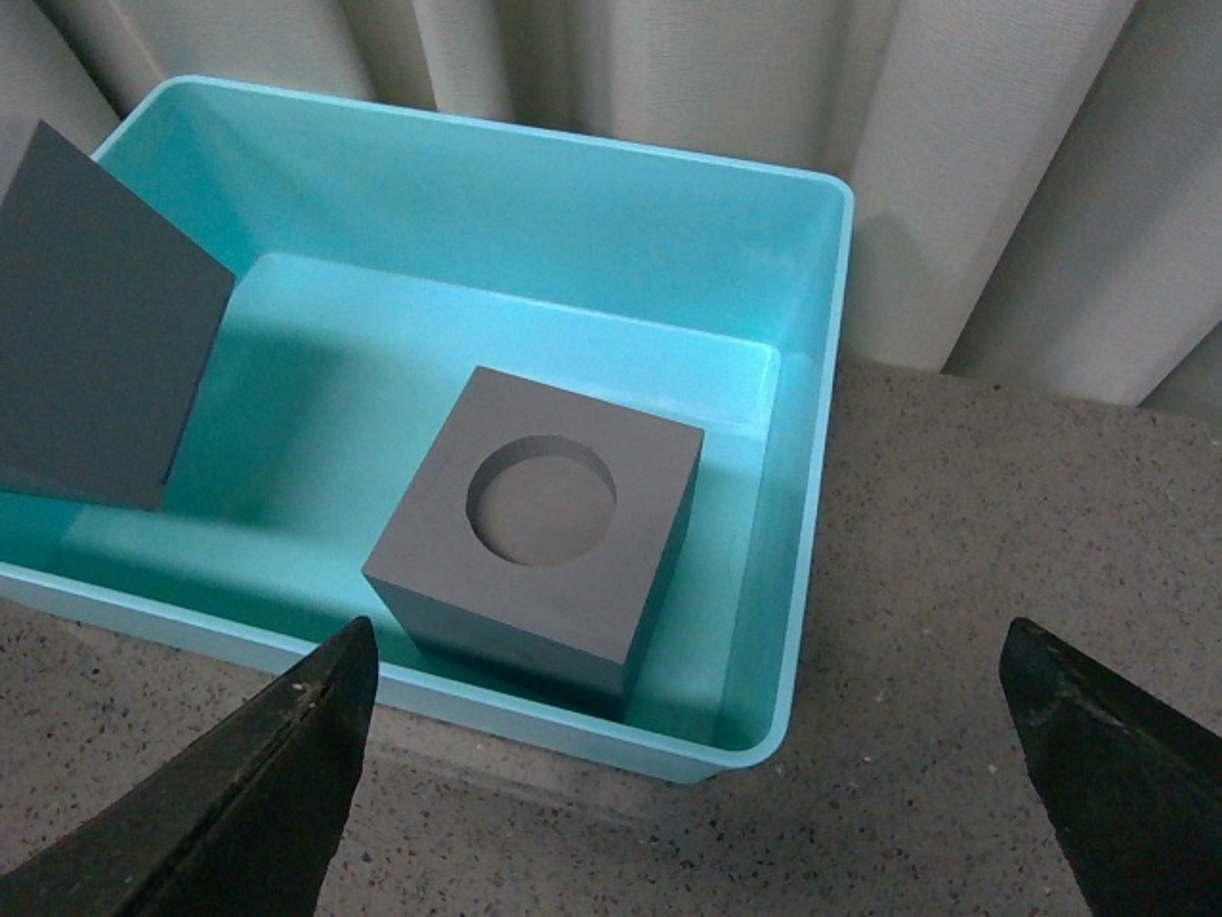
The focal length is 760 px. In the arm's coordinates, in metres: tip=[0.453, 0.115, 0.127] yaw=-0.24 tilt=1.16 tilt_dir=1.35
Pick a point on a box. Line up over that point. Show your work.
Box: pixel (409, 249)
Where the gripper would land: (647, 879)
Offset right in the picture ≈ -0.122 m
Offset up in the picture ≈ 0.290 m
Picture right, in the arm's axes = (cos(yaw), sin(yaw)) = (cos(-0.24), sin(-0.24)) = (0.971, -0.238)
Picture up, in the arm's axes = (-sin(yaw), cos(yaw)) = (0.238, 0.971)
Move = offset right * picture right + offset up * picture up = -0.122 * (0.971, -0.238) + 0.290 * (0.238, 0.971) = (-0.049, 0.311) m
Goal = tip + move = (0.453, 0.115) + (-0.049, 0.311) = (0.404, 0.426) m
Distance to move = sqrt((-0.049)^2 + 0.311^2) = 0.315 m
Lined up before moving (within 0.02 m)? 0.315 >= 0.02, so no
